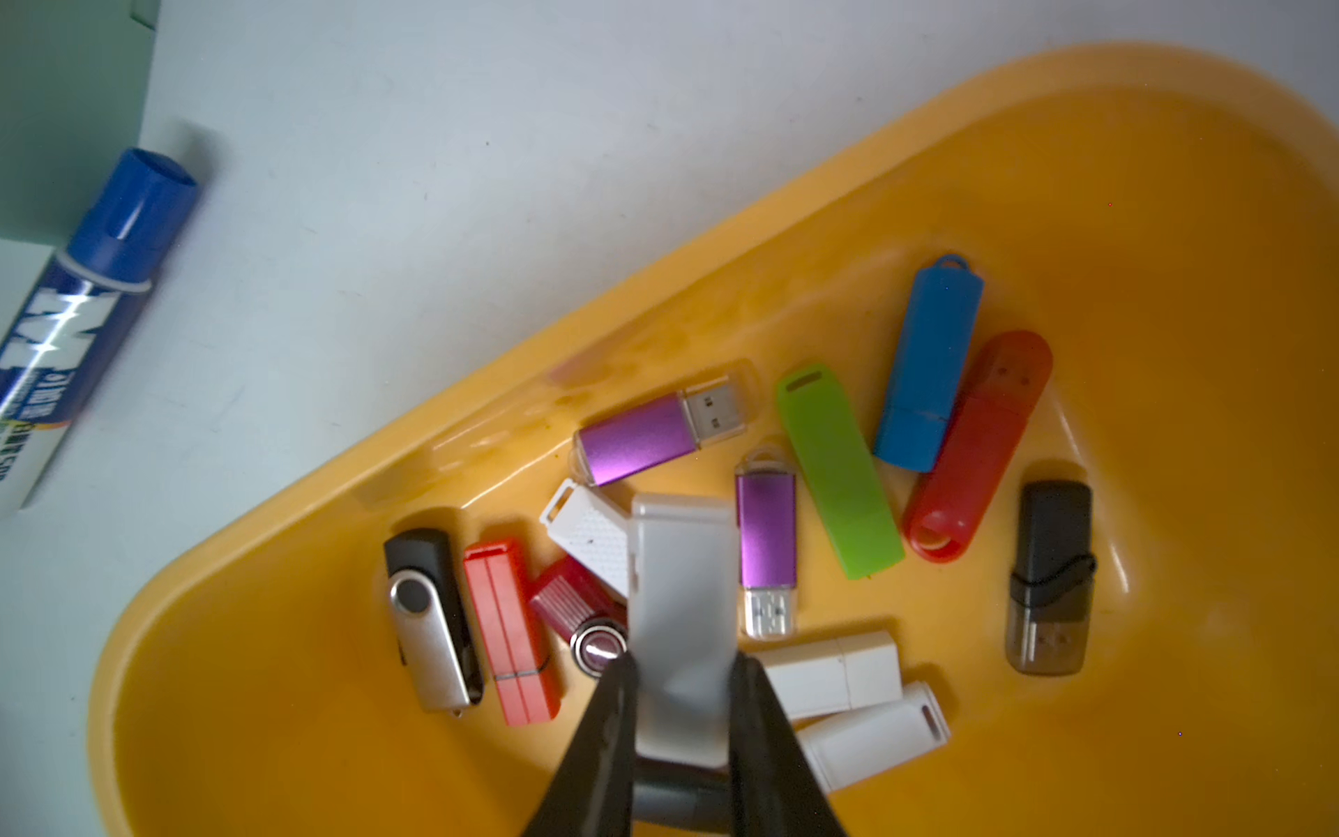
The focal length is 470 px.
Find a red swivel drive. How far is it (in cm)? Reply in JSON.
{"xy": [1011, 370], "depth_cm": 12.2}
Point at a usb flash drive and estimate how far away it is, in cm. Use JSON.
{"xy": [657, 431], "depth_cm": 12.9}
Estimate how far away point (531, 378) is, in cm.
7.5
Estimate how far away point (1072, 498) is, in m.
0.13
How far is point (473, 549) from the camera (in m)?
0.14
